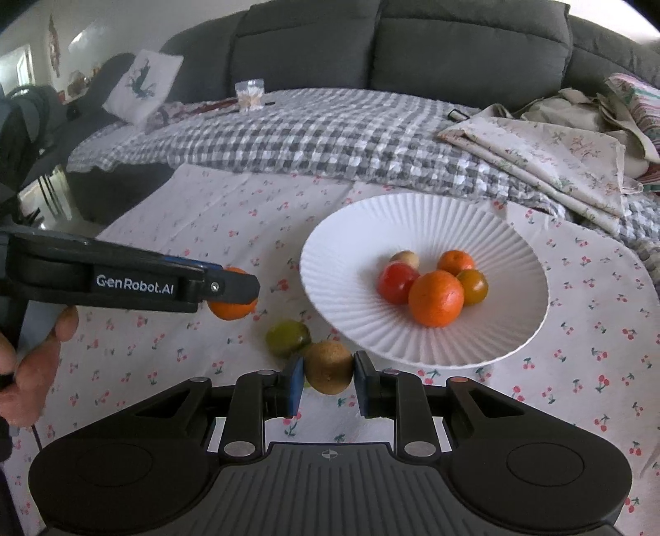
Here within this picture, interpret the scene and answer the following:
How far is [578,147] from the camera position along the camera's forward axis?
35.8 cm

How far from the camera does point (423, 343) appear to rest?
0.203 m

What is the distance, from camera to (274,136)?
0.483 metres

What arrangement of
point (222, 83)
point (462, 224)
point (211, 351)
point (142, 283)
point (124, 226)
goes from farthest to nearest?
point (222, 83)
point (124, 226)
point (462, 224)
point (211, 351)
point (142, 283)

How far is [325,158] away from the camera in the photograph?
0.440 m

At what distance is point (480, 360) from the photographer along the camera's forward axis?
171 mm

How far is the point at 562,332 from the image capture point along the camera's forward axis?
21.4 cm

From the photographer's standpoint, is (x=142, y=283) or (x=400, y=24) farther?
(x=400, y=24)

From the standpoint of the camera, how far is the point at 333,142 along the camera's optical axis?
44.4cm

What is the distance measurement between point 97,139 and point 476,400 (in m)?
1.524

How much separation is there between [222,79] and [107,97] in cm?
67.7

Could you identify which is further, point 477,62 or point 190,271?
point 477,62

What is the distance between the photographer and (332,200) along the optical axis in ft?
1.307

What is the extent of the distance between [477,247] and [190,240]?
1.118ft

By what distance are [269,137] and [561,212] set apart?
47.3 centimetres

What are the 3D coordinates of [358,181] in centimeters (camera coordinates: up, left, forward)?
(14.8, -3.8, 42.0)

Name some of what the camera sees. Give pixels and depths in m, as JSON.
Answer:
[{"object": "cherry-print cloth", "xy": [206, 215], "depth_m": 0.412}, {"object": "tomato", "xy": [397, 281], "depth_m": 0.241}, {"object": "white ribbed plate", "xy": [412, 215], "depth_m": 0.312}, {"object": "brown kiwi", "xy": [328, 366], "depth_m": 0.125}]

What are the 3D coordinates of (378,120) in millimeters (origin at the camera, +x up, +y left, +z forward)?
(290, -82, 483)
